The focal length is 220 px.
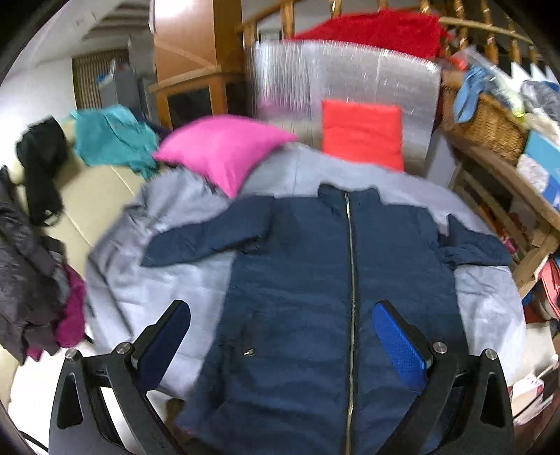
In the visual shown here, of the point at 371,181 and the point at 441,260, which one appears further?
the point at 371,181

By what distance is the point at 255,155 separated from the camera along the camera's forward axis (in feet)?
2.141

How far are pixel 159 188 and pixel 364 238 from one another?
65.8cm

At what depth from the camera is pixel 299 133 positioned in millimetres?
1090

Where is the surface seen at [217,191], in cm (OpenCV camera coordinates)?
(-20.5, -16.5, 69.4)

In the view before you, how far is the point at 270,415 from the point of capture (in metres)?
0.213

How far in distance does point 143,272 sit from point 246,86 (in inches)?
42.98

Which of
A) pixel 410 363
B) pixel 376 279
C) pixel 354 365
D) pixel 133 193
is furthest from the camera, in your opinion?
pixel 133 193

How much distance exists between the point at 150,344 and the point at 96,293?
49.0 centimetres

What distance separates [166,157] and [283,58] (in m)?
0.810

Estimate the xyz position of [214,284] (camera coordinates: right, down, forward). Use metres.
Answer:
(-0.129, 0.088, 0.411)

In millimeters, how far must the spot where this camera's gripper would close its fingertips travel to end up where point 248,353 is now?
213

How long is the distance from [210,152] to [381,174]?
622mm

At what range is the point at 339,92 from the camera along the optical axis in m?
0.907

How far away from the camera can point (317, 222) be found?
18.37 inches

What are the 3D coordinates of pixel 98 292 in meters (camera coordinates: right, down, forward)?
(-0.428, 0.124, 0.368)

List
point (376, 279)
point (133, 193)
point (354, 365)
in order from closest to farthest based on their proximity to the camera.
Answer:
point (354, 365)
point (376, 279)
point (133, 193)

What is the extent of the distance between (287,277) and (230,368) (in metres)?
0.192

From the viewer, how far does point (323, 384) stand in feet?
0.806

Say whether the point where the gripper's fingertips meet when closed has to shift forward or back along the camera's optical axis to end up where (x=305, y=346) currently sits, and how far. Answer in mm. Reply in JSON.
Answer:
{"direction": "forward", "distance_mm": 162}

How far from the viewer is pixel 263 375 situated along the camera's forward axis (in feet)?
0.853

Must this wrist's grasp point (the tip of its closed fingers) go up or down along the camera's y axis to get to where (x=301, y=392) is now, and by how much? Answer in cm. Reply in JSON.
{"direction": "down", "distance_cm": 17.1}

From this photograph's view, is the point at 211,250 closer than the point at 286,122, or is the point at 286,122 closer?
the point at 211,250

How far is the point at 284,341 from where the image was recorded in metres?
0.301

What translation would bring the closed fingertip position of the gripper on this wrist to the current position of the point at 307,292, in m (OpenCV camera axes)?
(0.049, 0.055, 0.235)

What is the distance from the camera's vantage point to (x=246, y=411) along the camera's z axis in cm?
21.8
